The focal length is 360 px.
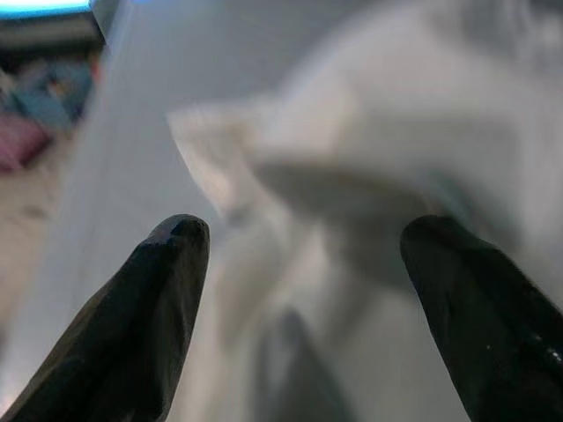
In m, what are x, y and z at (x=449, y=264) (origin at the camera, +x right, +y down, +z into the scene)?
(0.036, 0.012, 0.077)

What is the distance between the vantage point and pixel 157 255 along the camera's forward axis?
71 millimetres

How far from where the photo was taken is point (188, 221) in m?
0.095

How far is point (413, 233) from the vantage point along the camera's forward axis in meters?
0.097

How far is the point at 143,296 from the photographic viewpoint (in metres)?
0.065

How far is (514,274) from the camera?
0.069 meters

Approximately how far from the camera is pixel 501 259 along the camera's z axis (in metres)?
0.073

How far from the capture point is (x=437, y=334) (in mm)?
85

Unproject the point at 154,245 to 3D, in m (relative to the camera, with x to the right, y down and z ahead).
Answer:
(-0.026, 0.007, 0.075)

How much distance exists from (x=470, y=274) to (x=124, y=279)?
0.216ft

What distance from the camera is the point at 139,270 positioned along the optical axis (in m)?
0.068

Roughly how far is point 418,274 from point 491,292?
0.095 ft

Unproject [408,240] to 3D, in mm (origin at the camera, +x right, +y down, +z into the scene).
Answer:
(35, 8, 100)

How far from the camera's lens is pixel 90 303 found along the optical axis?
6.4cm
